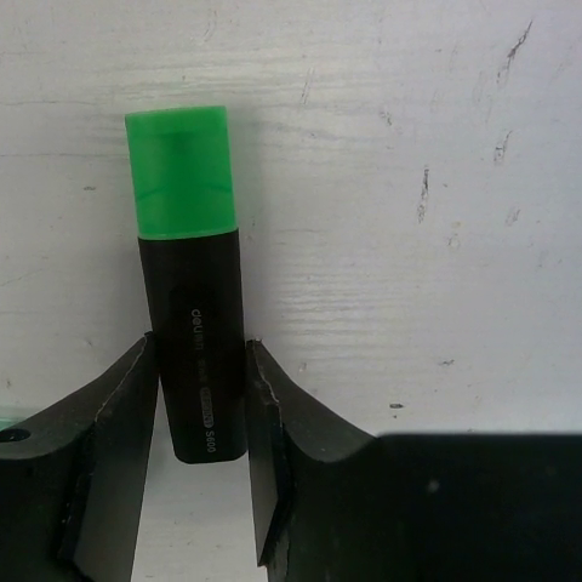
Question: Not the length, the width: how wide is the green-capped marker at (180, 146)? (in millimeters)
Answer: 26 mm

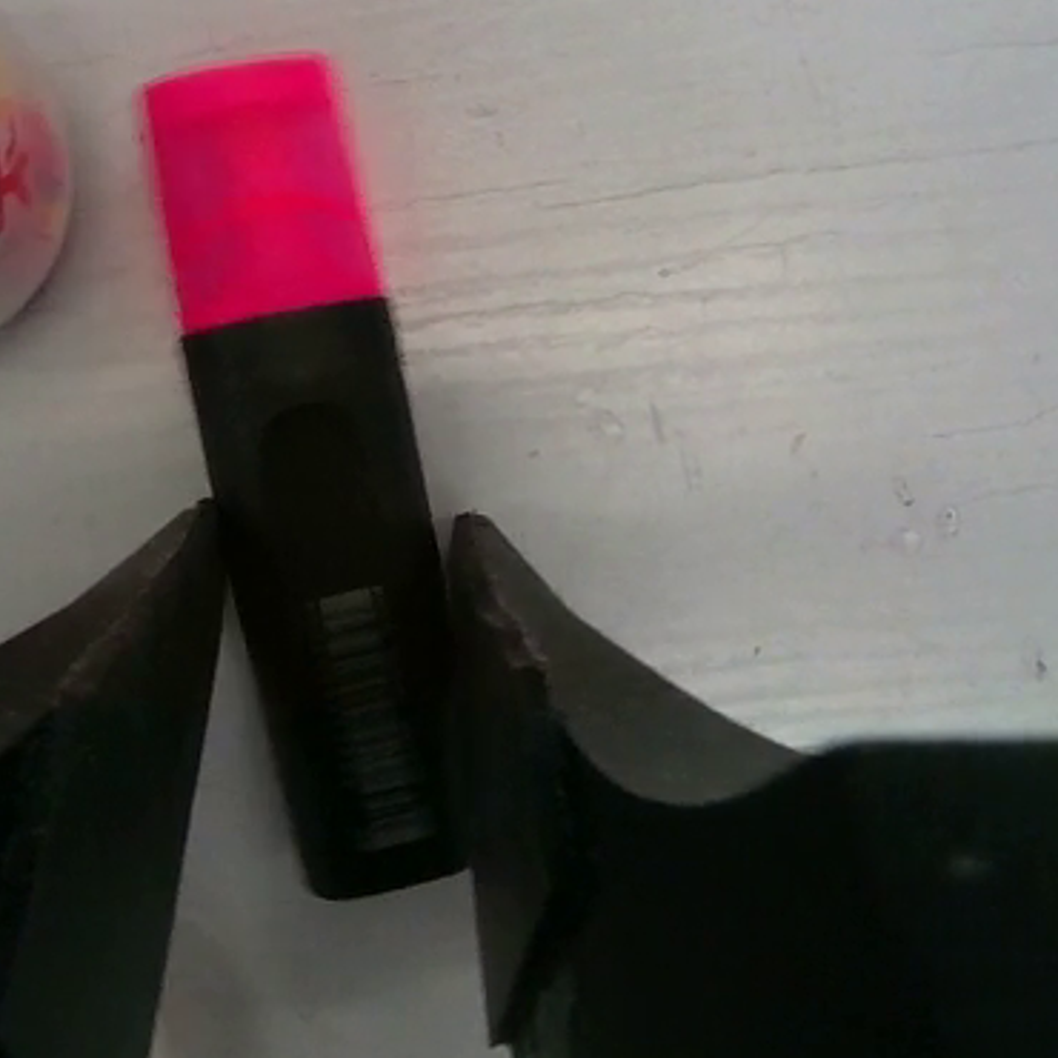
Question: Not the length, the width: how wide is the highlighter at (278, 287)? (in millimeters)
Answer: 26 mm

